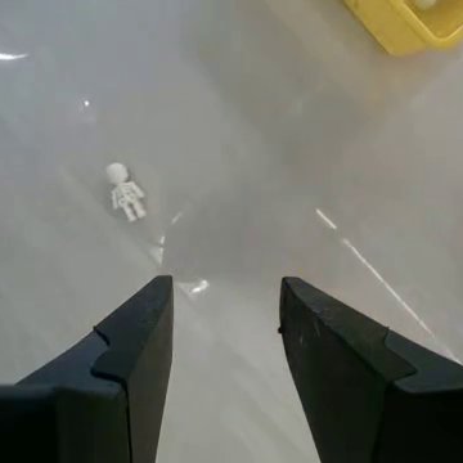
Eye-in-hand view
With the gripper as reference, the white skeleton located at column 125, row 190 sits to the left.
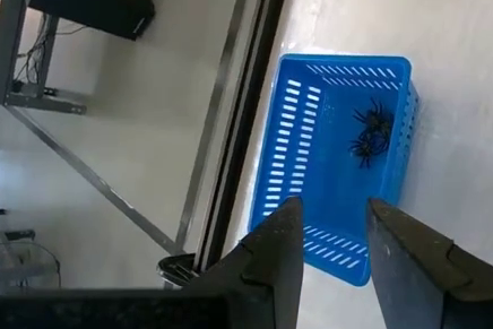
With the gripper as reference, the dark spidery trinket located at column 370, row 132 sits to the right.
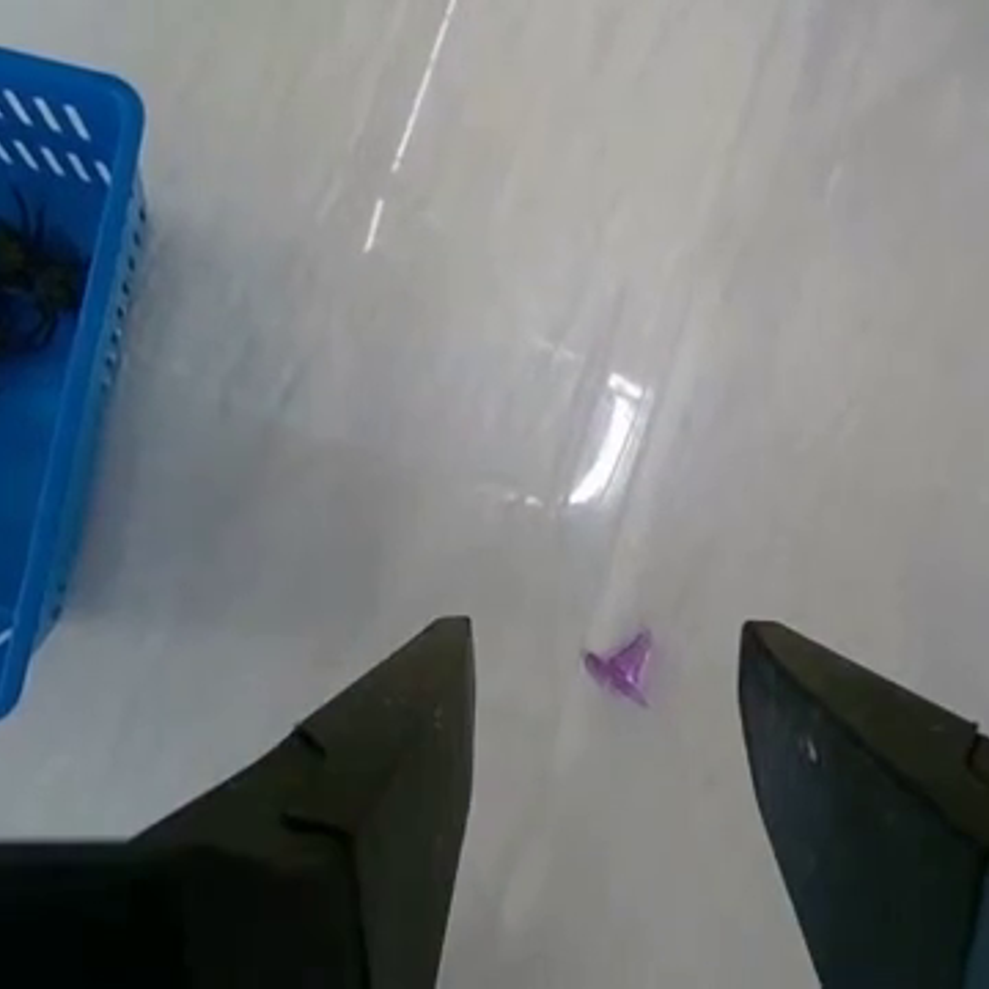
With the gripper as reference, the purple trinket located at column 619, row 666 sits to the right.
